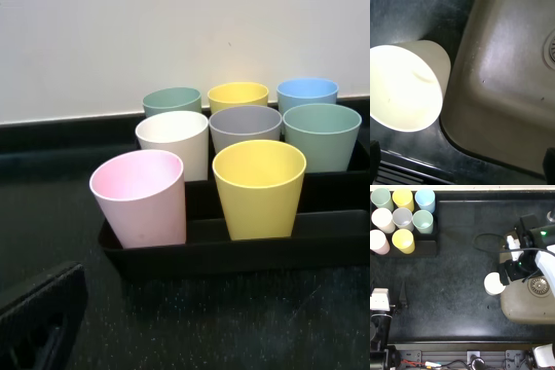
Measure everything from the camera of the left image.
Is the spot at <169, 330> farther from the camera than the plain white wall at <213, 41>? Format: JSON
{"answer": false}
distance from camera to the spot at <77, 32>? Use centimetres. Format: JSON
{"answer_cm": 50.3}
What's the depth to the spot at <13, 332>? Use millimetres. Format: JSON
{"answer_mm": 71}
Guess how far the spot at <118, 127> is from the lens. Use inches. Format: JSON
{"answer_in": 22.0}
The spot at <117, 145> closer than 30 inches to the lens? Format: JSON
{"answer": true}
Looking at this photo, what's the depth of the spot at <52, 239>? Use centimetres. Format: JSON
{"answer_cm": 38.0}
